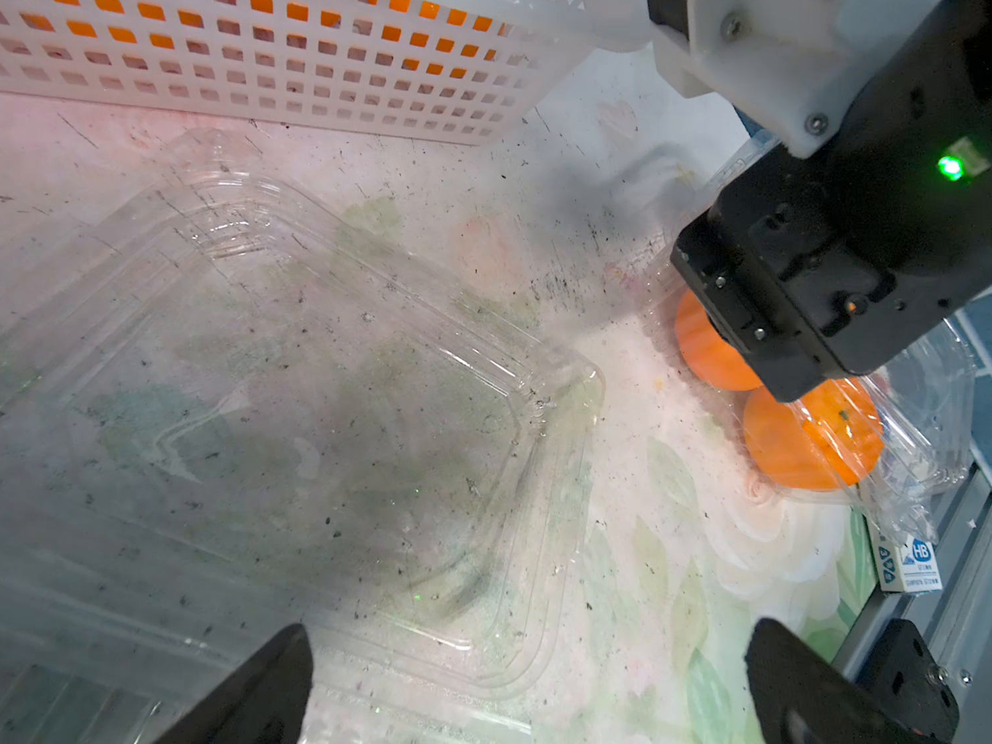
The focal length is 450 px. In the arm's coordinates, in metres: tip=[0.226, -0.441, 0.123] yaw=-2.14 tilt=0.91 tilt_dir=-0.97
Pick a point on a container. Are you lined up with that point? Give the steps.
Container: pixel (237, 433)
Spot straight below the gripper: (412, 587)
Error right in the picture ~ -0.073 m
Error up in the picture ~ 0.053 m
Picture right, in the arm's axes = (cos(yaw), sin(yaw)) = (cos(-2.14), sin(-2.14)) = (-0.539, -0.842)
Picture up, in the arm's axes = (-sin(yaw), cos(yaw)) = (0.842, -0.539)
Move = error right * picture right + error up * picture up = -0.073 * (-0.539, -0.842) + 0.053 * (0.842, -0.539) = (0.084, 0.033) m
Goal = tip + move = (0.226, -0.441) + (0.084, 0.033) = (0.310, -0.408) m
Length of the move = sqrt(0.084**2 + 0.033**2) = 0.090 m
Lined up (within 0.02 m)? 0.090 >= 0.02, so no
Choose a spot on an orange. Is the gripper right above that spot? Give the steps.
Orange: pixel (816, 441)
Spot straight below the gripper: (412, 587)
Error right in the picture ~ 0.207 m
Error up in the picture ~ 0.066 m
Picture right, in the arm's axes = (cos(yaw), sin(yaw)) = (cos(-2.14), sin(-2.14)) = (-0.539, -0.842)
Picture up, in the arm's axes = (-sin(yaw), cos(yaw)) = (0.842, -0.539)
Move = error right * picture right + error up * picture up = 0.207 * (-0.539, -0.842) + 0.066 * (0.842, -0.539) = (-0.056, -0.210) m
Goal = tip + move = (0.226, -0.441) + (-0.056, -0.210) = (0.170, -0.651) m
Length of the move = sqrt((-0.056)**2 + (-0.210)**2) = 0.217 m
Lined up (within 0.02 m)? 0.217 >= 0.02, so no
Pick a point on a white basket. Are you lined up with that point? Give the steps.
White basket: pixel (369, 40)
Spot straight below the gripper: (412, 587)
Error right in the picture ~ -0.049 m
Error up in the picture ~ 0.190 m
Picture right, in the arm's axes = (cos(yaw), sin(yaw)) = (cos(-2.14), sin(-2.14)) = (-0.539, -0.842)
Picture up, in the arm's axes = (-sin(yaw), cos(yaw)) = (0.842, -0.539)
Move = error right * picture right + error up * picture up = -0.049 * (-0.539, -0.842) + 0.190 * (0.842, -0.539) = (0.186, -0.061) m
Goal = tip + move = (0.226, -0.441) + (0.186, -0.061) = (0.412, -0.502) m
Length of the move = sqrt(0.186**2 + (-0.061)**2) = 0.196 m
Lined up (within 0.02 m)? 0.196 >= 0.02, so no
